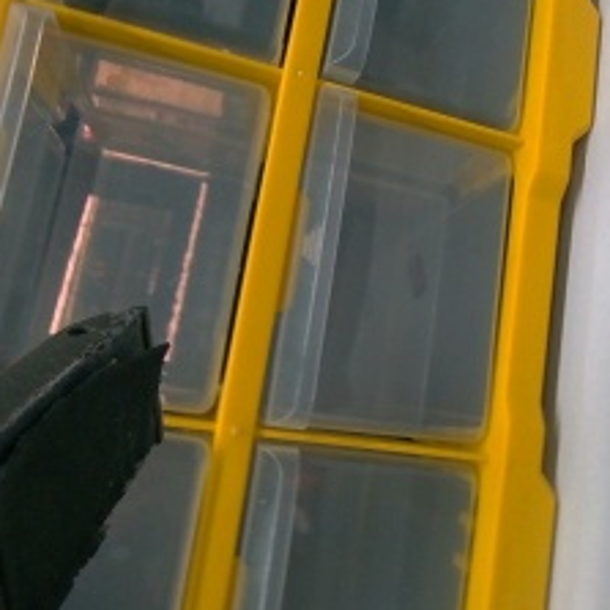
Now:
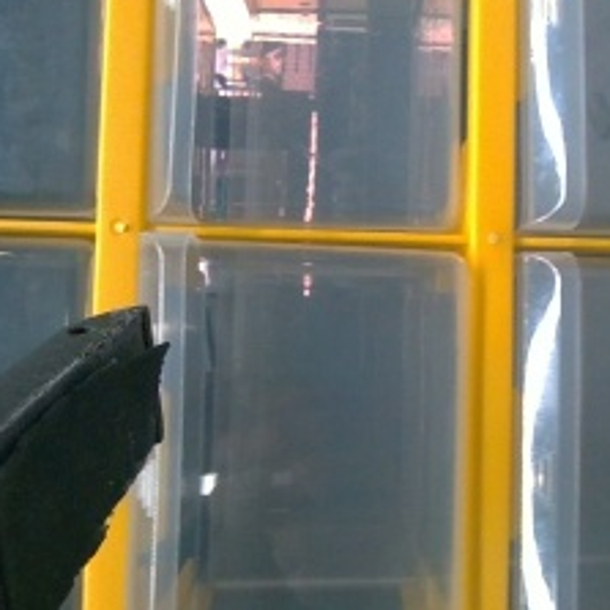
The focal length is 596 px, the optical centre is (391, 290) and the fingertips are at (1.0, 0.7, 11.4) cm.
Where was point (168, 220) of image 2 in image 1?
out of view
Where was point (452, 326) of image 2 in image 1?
[188, 504]
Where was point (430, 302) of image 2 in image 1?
[171, 481]
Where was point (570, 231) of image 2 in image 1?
[303, 429]
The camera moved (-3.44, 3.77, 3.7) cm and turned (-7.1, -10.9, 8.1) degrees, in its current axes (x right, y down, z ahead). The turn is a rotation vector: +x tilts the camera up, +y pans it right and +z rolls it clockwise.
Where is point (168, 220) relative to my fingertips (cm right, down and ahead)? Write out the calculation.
Same point in image 1: out of view, so can't triangulate
Estimated depth ~ 14.9 cm
Right of the camera = (x - centre x) * depth / focal length = (168 - 391) * 14.9 / 596 = -5.6 cm
Down from the camera = (y - centre y) * depth / focal length = (220 - 290) * 14.9 / 596 = -1.8 cm
Offset = (right, down, depth) - fingertips = (-5.6, -1.8, 14.9) - (1.0, 0.7, 11.4) = (-6.6, -2.5, 3.5) cm
If I closed now, would that point be between the fingertips? no
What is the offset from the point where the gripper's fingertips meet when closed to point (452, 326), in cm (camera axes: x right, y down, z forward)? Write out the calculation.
Same point in image 1: (188, 504)
Lens distortion: small
With the camera's turn undone = (188, 504) rotated by (7.1, 10.9, -8.1) degrees = (337, 434)
Parallax in x = 337 - 452 = -115 px
Pixels from centre = 337 - 391 = -54 px
Depth = (focal length * move right - pixels from centre * move ahead) / parallax = (596 * (-3.44) - (-54) * 3.7) / (-115) = (-2050.24 - (-199.8)) / (-115) = -1850.44 / (-115) = 16.1 cm
Right of the camera = (x - centre x) * depth / focal length = (452 - 391) * 16.1 / 596 = 1.6 cm
Down from the camera = (y - centre y) * depth / focal length = (326 - 290) * 16.1 / 596 = 1.0 cm
Offset = (right, down, depth) - fingertips = (1.6, 1.0, 16.1) - (1.0, 0.7, 11.4) = (0.6, 0.3, 4.7) cm
If I closed now, would that point be between the fingertips? no
